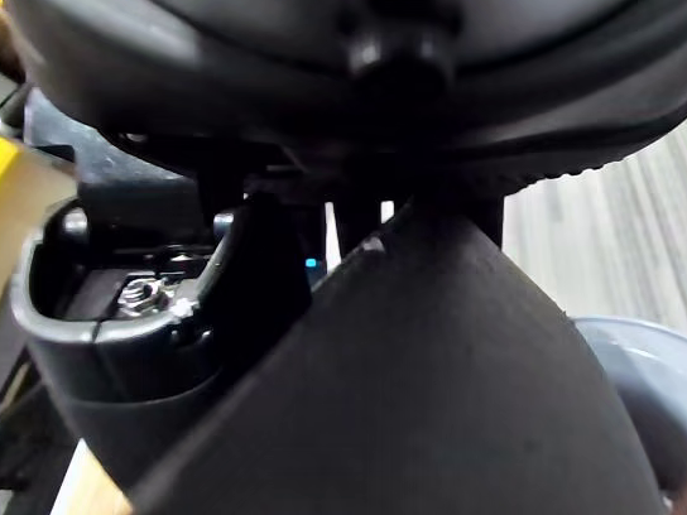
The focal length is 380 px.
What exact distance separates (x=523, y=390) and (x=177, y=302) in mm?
51

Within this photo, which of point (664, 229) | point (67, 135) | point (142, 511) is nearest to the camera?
point (142, 511)

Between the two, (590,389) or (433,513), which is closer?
(433,513)

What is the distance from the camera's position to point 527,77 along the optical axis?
4.9 cm

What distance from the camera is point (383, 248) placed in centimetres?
6.7

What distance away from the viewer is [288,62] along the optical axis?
50 millimetres

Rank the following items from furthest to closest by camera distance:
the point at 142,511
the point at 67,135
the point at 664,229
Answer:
the point at 664,229, the point at 67,135, the point at 142,511

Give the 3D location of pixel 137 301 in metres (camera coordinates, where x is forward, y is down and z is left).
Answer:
(0.051, 0.006, 0.027)

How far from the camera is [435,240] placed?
2.78 inches

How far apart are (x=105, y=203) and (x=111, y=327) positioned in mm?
23

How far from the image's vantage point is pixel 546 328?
0.222ft

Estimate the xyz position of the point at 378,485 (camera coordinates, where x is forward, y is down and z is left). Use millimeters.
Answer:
(46, 27, -4)

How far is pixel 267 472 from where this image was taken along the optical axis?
0.044 metres

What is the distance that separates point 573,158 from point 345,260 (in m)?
0.042

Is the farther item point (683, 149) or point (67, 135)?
point (683, 149)

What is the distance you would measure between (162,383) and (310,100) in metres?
0.041

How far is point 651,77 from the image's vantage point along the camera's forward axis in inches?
1.98

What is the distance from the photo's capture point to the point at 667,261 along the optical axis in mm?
557

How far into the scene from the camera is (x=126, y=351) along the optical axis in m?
0.045

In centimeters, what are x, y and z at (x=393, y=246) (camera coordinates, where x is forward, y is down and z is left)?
(6.8, -0.2, -0.9)

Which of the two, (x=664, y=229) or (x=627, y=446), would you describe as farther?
(x=664, y=229)

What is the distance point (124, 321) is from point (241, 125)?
0.099 feet

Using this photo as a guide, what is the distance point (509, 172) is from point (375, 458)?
0.160 feet
